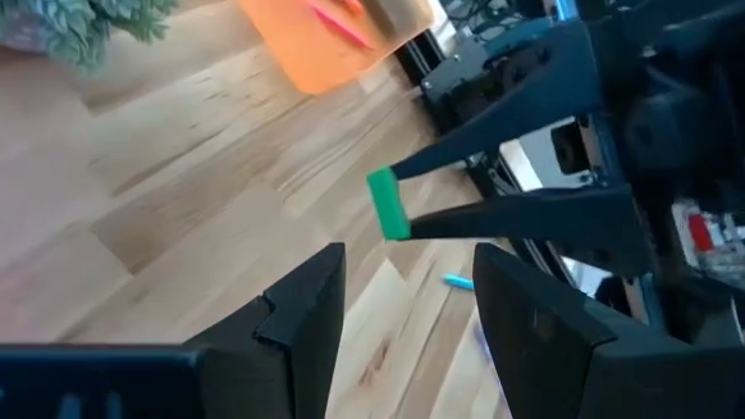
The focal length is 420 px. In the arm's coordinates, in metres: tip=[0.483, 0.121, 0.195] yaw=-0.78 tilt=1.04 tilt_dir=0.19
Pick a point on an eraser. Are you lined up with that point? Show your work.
Eraser: pixel (387, 204)
Where the gripper would land if lowered vertically: (153, 332)
Offset right in the picture: about 0.002 m
Offset up in the picture: about 0.021 m
Picture right, in the arm's axes = (cos(yaw), sin(yaw)) = (cos(-0.78), sin(-0.78)) = (0.711, -0.703)
Picture up, in the arm's axes = (-sin(yaw), cos(yaw)) = (0.703, 0.711)
Move = offset right * picture right + offset up * picture up = 0.002 * (0.711, -0.703) + 0.021 * (0.703, 0.711) = (0.016, 0.014) m
New position = tip + move = (0.483, 0.121) + (0.016, 0.014) = (0.499, 0.135) m
Length of the move = sqrt(0.016^2 + 0.014^2) = 0.021 m
Lined up (within 0.02 m)? 0.021 >= 0.02, so no
